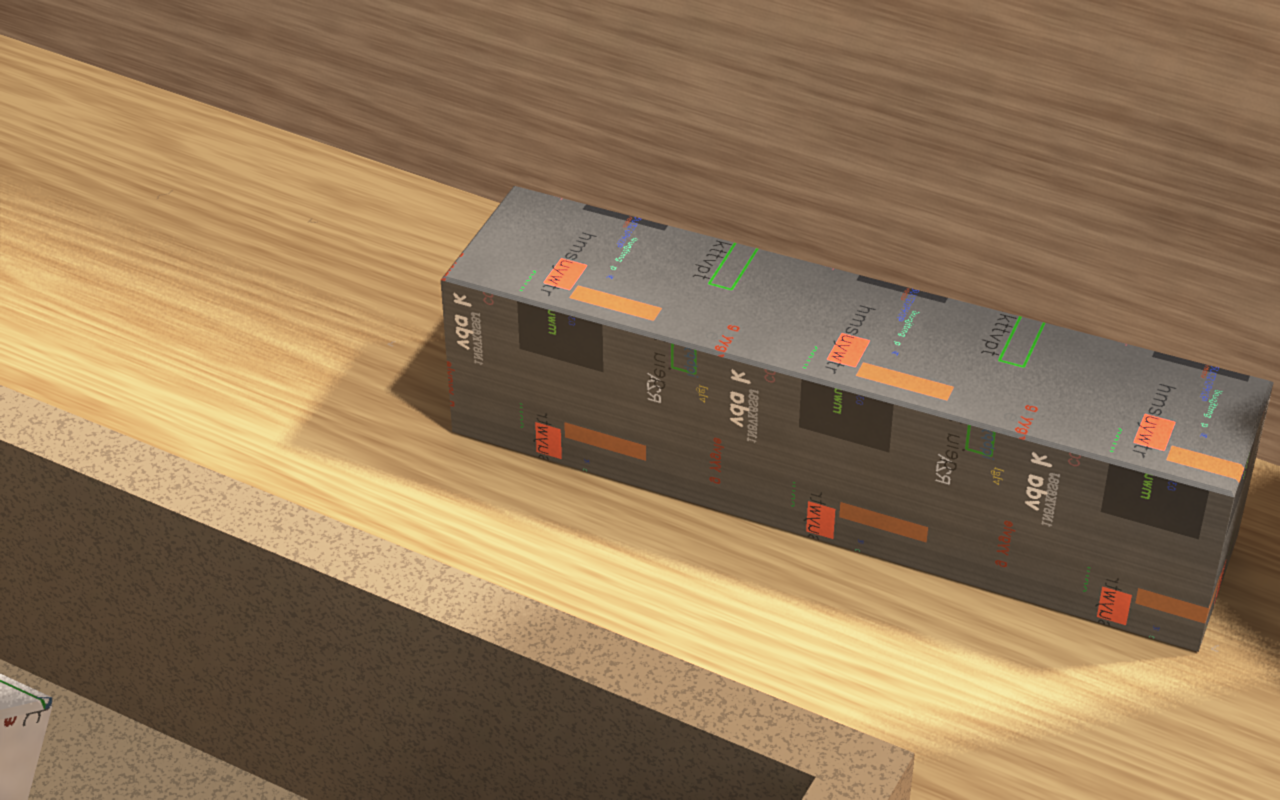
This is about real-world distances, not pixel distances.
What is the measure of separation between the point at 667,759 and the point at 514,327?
5.93 inches

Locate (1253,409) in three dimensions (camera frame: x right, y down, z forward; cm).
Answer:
(13.0, 0.2, 49.7)

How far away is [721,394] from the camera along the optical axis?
0.518 metres

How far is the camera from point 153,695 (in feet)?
1.584

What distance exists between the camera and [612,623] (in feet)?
1.697

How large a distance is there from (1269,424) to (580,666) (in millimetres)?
332

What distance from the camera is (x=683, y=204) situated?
2.425 feet

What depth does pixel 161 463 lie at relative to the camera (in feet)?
1.466

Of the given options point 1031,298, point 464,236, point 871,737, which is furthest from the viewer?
point 1031,298

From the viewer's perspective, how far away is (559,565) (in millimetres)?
531

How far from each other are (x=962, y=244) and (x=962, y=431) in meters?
0.205

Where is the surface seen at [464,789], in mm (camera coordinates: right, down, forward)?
(-33, 74, 446)

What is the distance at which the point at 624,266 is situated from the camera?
21.01 inches

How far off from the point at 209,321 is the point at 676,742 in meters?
0.237

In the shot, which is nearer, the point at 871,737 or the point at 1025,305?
the point at 871,737

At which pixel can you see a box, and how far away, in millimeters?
(856, 411), 505 millimeters

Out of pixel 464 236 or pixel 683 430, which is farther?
pixel 464 236

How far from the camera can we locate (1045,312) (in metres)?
0.693
